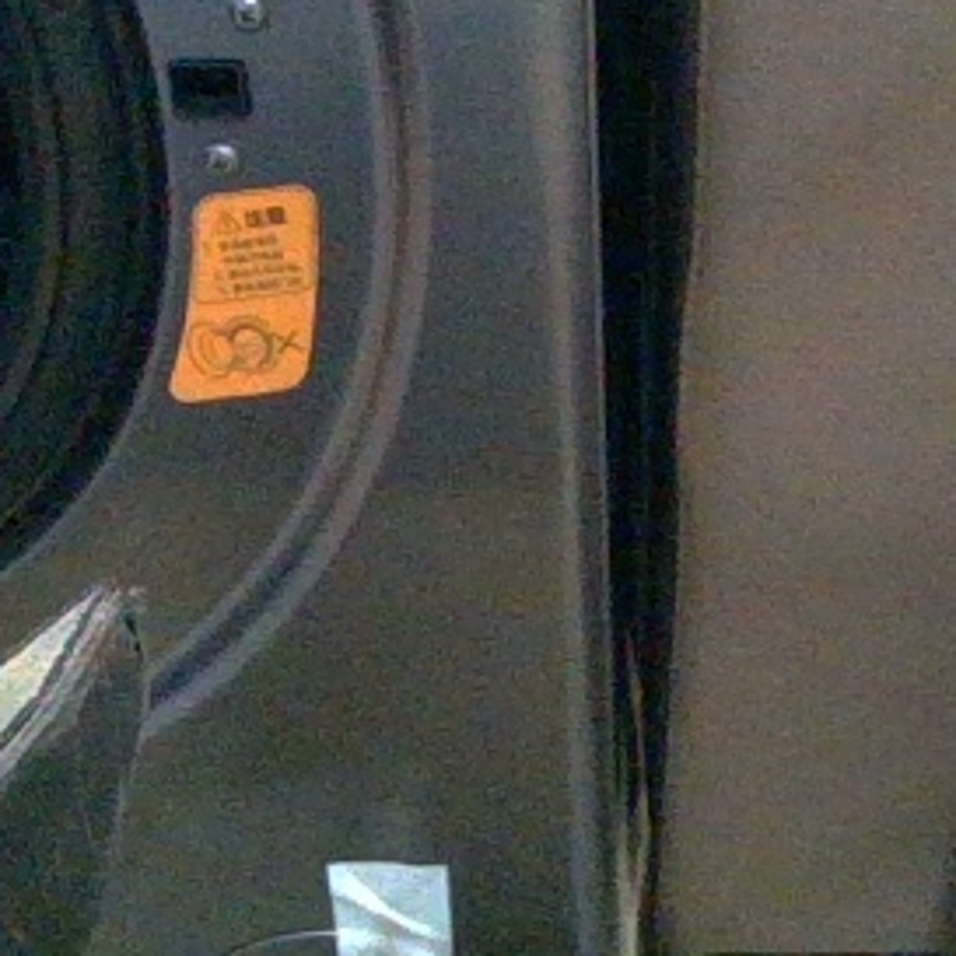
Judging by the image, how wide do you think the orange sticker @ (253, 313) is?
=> 3 centimetres
